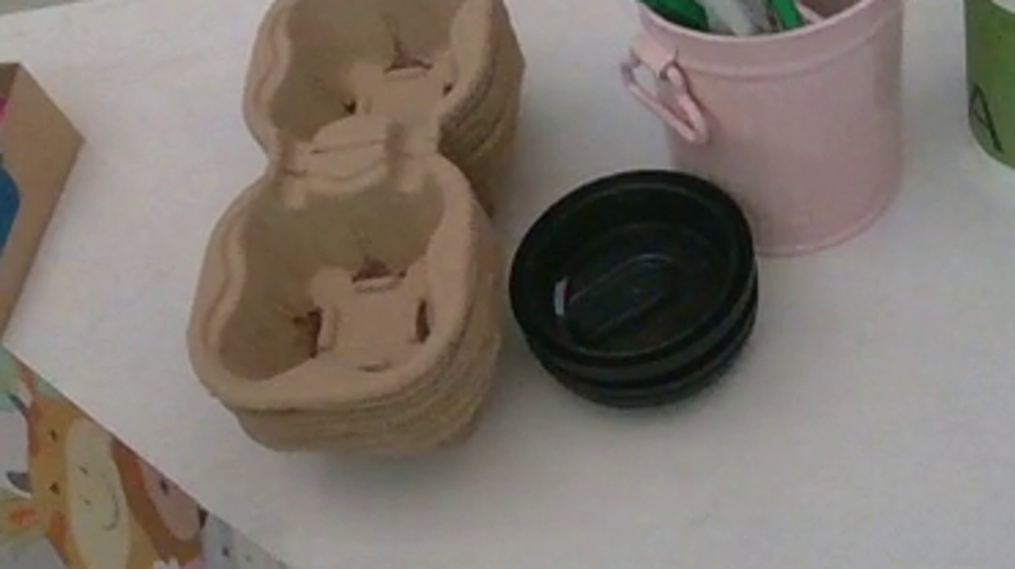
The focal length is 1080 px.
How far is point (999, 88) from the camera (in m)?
0.375
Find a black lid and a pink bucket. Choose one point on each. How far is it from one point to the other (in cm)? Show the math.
Black lid: at (633, 277), depth ≈ 40.7 cm
Pink bucket: at (786, 118), depth ≈ 36.6 cm
Difference in the image plane ≈ 7.0 cm
Depth difference = 40.7 − 36.6 = 4.1 cm
Total distance = √(difference in the image plane² + depth difference²) = √(7.0² + 4.1²) = 8.1 cm
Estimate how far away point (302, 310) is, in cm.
41.7
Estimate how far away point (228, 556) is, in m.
0.365
